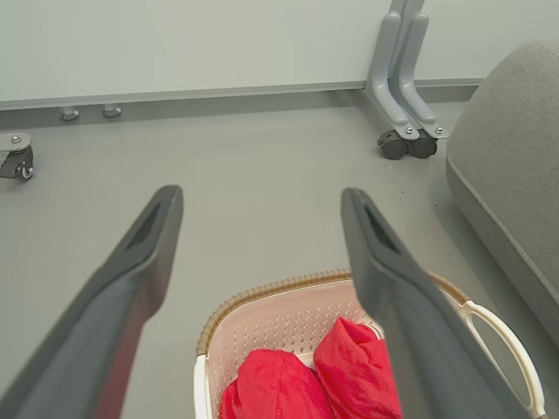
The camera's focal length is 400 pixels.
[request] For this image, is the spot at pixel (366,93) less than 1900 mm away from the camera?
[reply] Yes
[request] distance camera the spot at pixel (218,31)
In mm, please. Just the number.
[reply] 728
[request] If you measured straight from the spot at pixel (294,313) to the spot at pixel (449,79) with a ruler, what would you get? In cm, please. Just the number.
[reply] 77.4
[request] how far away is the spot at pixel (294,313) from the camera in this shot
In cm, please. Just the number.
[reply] 46.5
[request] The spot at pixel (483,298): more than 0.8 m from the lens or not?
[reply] No
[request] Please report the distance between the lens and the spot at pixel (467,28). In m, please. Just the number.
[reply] 0.873
